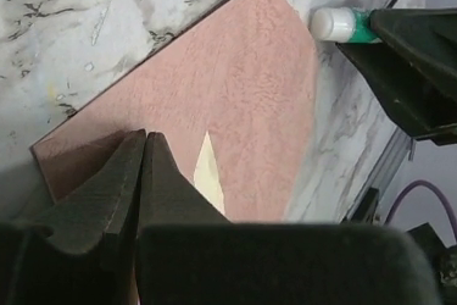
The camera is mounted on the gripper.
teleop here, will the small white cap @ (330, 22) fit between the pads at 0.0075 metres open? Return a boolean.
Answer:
false
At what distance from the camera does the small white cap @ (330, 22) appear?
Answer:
The depth of the small white cap @ (330, 22) is 10.1 inches.
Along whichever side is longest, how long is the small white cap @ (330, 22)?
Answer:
The estimated length of the small white cap @ (330, 22) is 1.0 inches.
